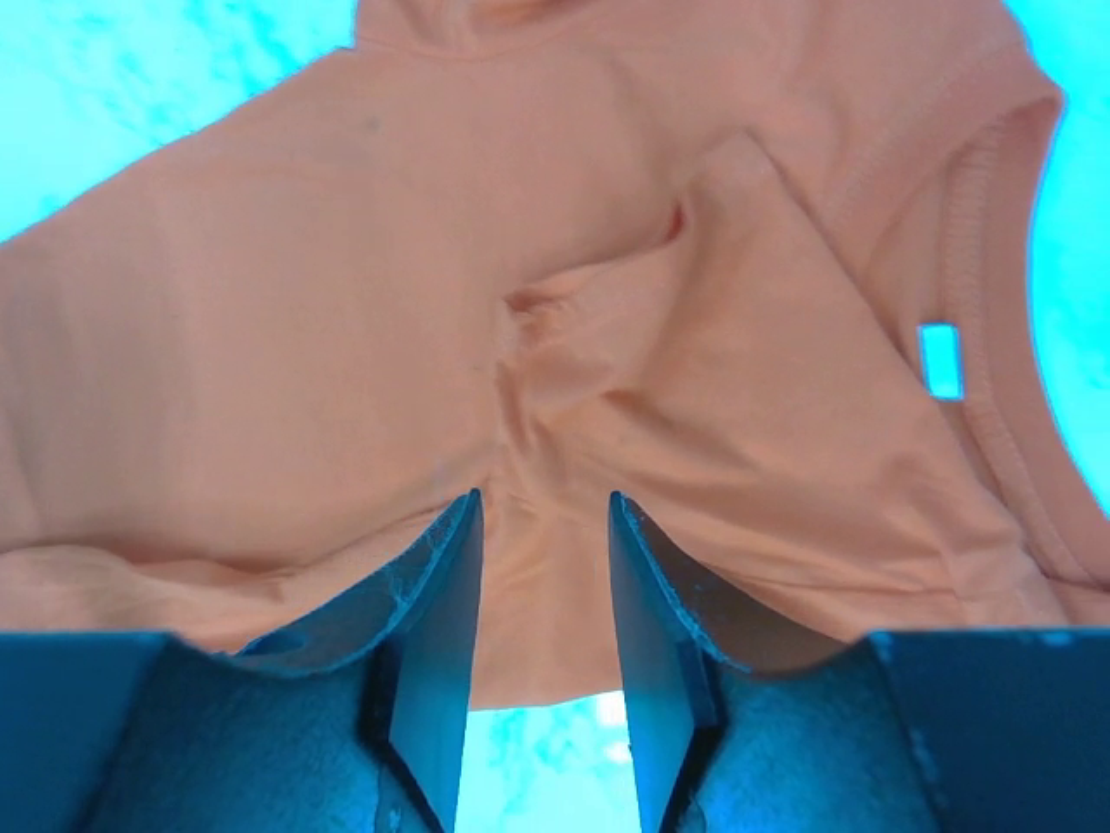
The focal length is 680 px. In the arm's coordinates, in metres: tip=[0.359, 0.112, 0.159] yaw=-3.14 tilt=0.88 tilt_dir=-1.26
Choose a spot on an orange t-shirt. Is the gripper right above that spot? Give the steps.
Orange t-shirt: at (548, 255)
Going straight down, the gripper lands at: (662, 453)
Error right in the image ≈ -0.049 m
Error up in the image ≈ 0.086 m
Image right, in the arm's axes = (cos(yaw), sin(yaw)) = (cos(-3.14), sin(-3.14)) = (-1.000, -0.002)
Image up, in the arm's axes = (-sin(yaw), cos(yaw)) = (0.002, -1.000)
Move = error right * image right + error up * image up = -0.049 * (-1.000, -0.002) + 0.086 * (0.002, -1.000) = (0.049, -0.086) m
Goal = tip + move = (0.359, 0.112) + (0.049, -0.086) = (0.408, 0.026) m
Distance to move = sqrt(0.049^2 + (-0.086)^2) = 0.099 m
Lined up (within 0.02 m)? 0.099 >= 0.02, so no
